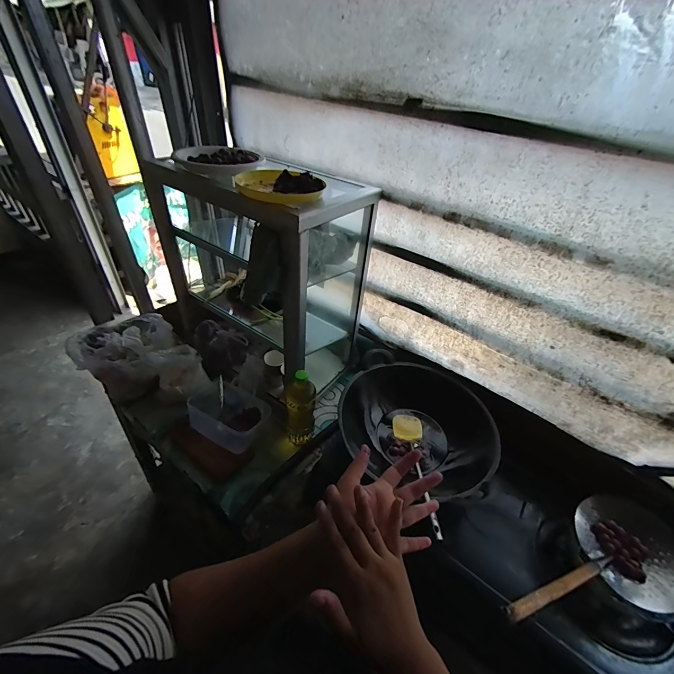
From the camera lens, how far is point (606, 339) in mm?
625

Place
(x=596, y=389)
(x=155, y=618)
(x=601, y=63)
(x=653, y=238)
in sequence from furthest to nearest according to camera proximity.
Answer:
(x=596, y=389) > (x=653, y=238) > (x=601, y=63) > (x=155, y=618)

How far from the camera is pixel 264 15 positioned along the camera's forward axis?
742 mm

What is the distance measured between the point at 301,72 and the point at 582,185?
24.87 inches

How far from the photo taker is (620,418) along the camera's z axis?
0.68 meters

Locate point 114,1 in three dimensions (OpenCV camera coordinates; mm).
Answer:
(-494, -743, 724)

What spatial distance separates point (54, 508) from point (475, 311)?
1.78 metres

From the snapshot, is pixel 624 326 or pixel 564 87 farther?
pixel 624 326

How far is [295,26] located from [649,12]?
2.031 feet

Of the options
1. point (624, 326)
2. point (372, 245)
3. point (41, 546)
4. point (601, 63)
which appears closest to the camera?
point (601, 63)

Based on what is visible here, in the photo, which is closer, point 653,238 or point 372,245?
point 653,238

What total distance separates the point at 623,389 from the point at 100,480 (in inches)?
74.91

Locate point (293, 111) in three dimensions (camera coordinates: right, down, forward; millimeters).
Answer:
(-106, -556, 805)

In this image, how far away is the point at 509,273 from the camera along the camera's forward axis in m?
0.68

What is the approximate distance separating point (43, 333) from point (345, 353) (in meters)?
2.33

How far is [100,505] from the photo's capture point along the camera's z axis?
135.2cm

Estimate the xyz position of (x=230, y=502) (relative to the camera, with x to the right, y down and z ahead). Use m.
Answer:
(-0.245, 0.380, 0.753)

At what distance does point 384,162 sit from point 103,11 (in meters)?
0.69

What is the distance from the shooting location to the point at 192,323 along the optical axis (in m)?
1.08

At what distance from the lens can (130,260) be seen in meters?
2.22

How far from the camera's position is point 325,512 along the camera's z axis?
1.113 feet

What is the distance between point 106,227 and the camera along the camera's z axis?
2049mm

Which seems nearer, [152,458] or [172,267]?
[172,267]
